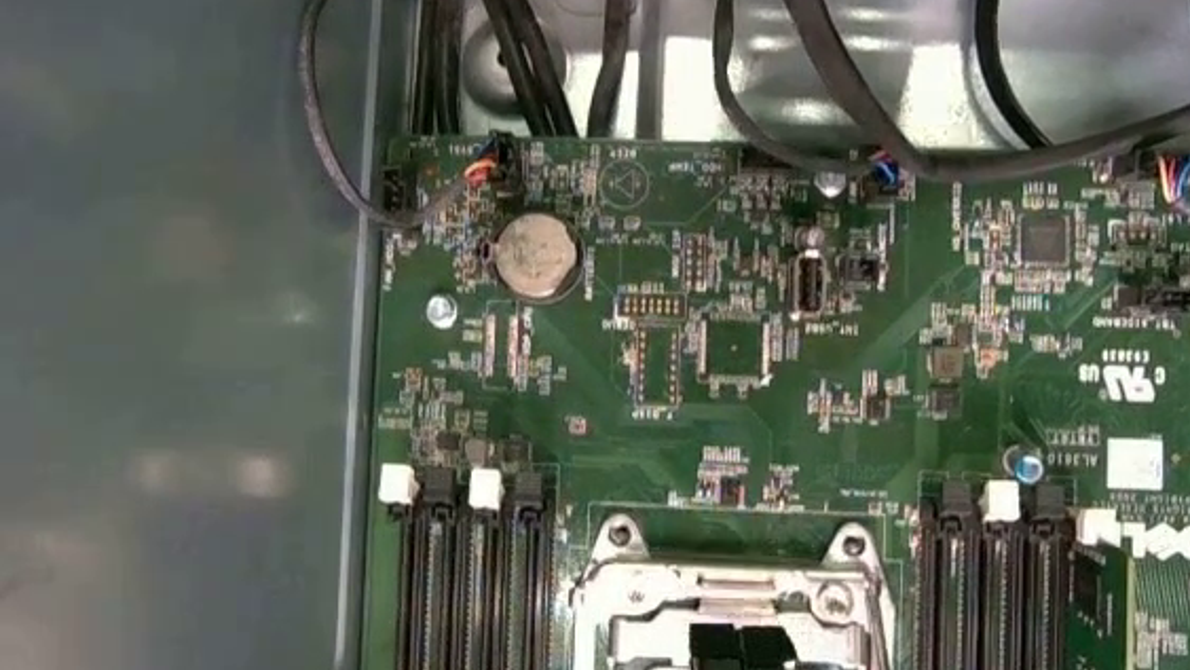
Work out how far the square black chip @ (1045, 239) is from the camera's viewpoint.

about 20.1 cm

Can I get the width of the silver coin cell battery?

about 2.1 cm

